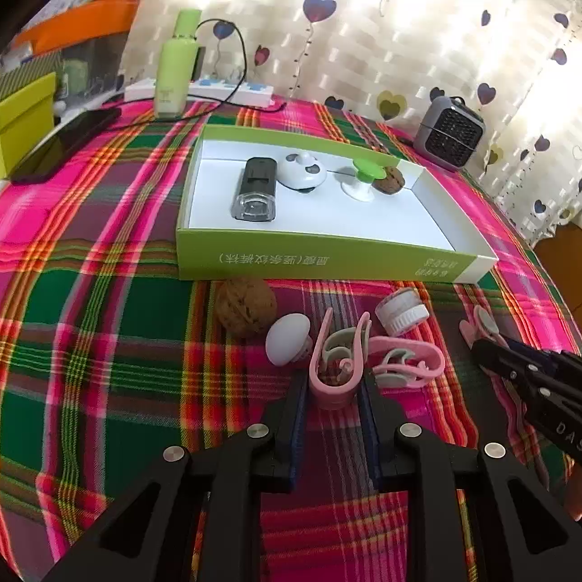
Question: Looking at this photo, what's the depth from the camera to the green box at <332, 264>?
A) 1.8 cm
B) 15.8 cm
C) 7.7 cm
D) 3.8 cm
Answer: B

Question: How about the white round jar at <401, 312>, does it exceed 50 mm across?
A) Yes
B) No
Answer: B

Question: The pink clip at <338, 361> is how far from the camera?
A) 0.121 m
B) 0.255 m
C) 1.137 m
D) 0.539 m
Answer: A

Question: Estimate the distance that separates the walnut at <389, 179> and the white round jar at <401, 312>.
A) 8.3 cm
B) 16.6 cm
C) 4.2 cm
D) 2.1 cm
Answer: B

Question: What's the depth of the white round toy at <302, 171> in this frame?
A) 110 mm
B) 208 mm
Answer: B

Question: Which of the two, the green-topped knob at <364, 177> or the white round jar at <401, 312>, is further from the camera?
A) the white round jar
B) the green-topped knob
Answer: B

